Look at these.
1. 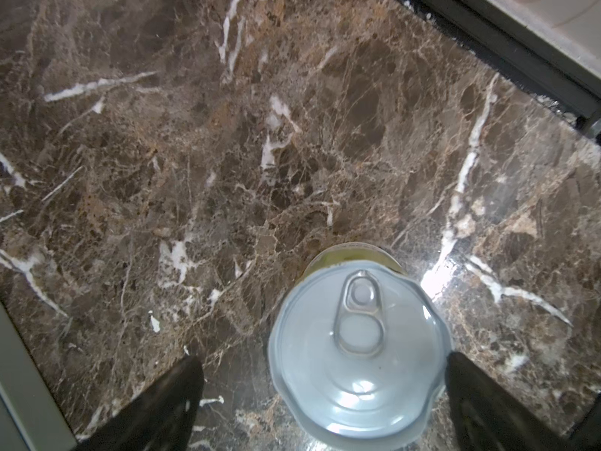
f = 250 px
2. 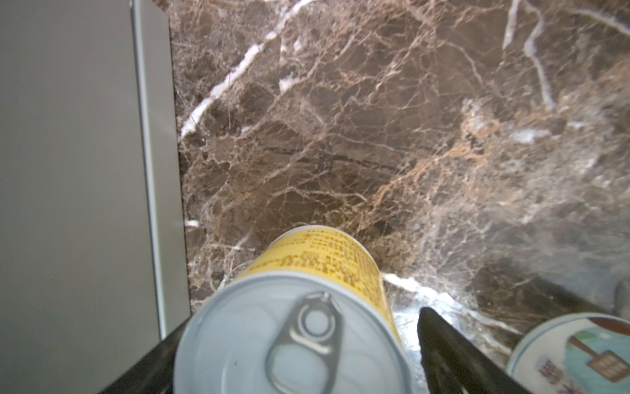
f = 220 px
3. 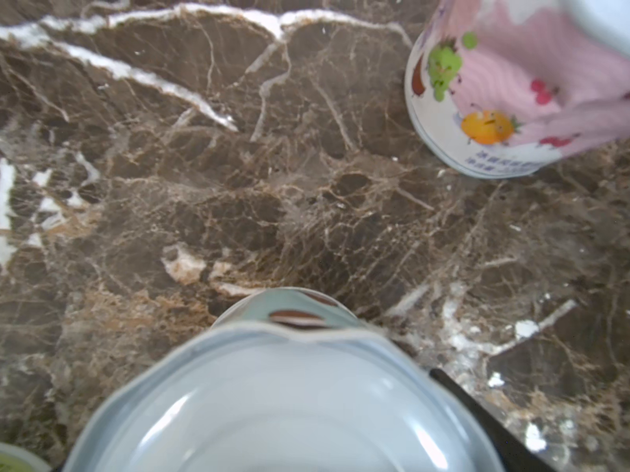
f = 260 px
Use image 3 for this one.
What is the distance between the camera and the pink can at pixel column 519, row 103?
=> about 77 millimetres
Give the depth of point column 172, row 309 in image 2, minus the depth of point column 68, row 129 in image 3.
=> 25 millimetres
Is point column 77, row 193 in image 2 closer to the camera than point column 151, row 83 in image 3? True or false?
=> true
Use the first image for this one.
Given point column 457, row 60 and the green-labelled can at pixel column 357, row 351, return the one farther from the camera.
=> point column 457, row 60
